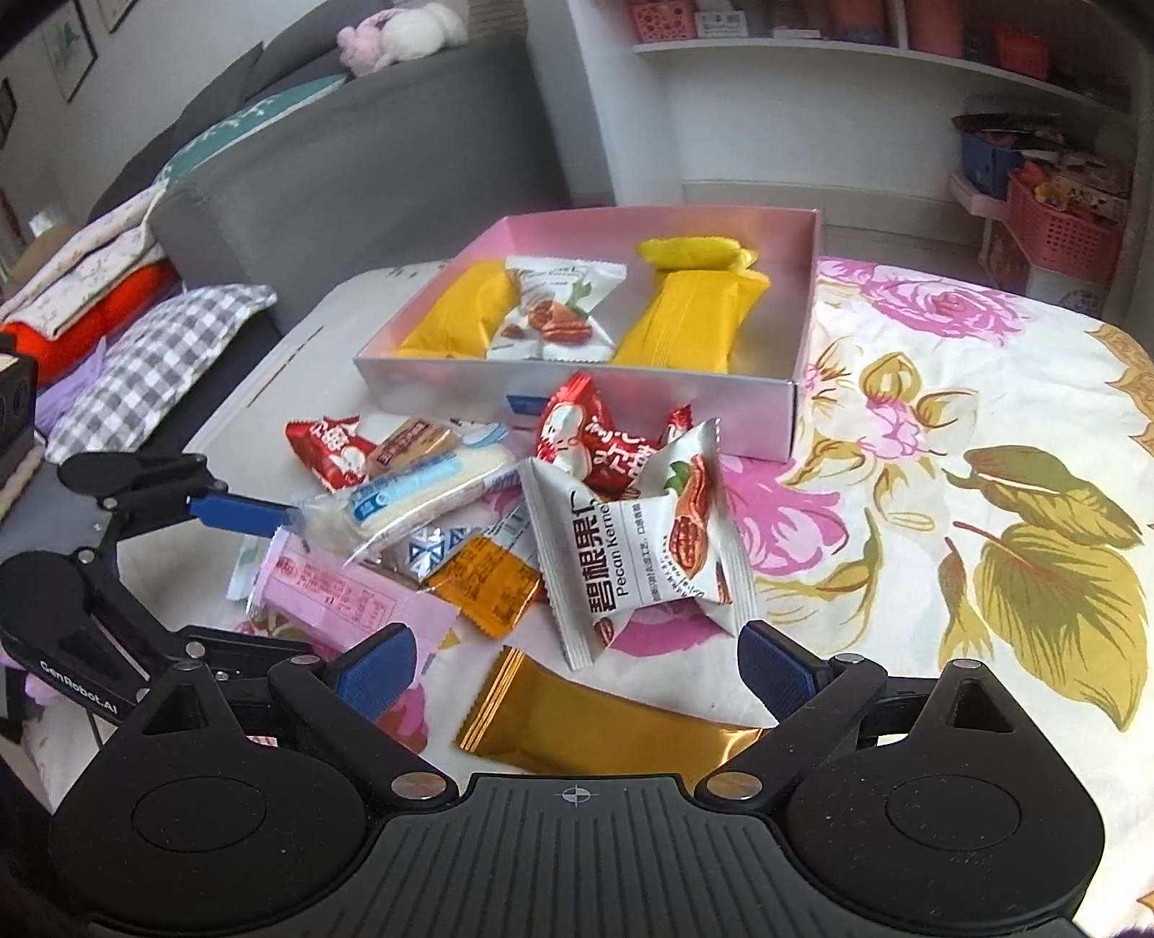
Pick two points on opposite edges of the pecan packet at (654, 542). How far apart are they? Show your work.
Physical size ≈ 7.1 cm
Edge pixels: (541, 567), (735, 525)
Size in the image = sqrt((735 - 541)^2 + (567 - 525)^2) = 198 px
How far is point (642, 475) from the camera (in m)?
0.189
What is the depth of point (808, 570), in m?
0.194
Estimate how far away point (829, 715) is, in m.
0.069
